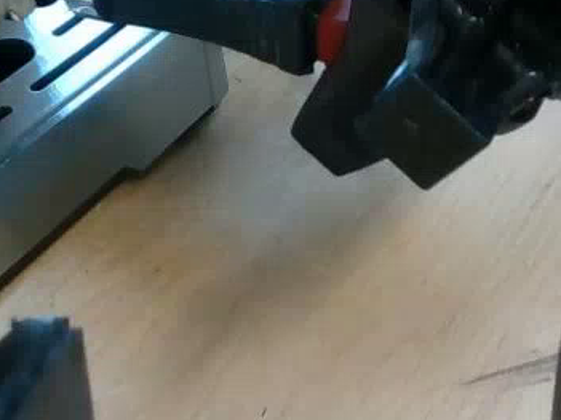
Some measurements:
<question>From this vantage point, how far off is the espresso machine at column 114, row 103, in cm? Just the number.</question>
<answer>38</answer>
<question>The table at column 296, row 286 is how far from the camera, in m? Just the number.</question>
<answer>0.40</answer>
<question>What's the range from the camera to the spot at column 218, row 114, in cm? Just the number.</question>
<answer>47</answer>
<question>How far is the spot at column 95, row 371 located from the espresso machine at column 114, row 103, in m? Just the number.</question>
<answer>0.10</answer>
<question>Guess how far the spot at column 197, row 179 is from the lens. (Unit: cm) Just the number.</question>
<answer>44</answer>
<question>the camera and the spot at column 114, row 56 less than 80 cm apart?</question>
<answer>Yep.</answer>
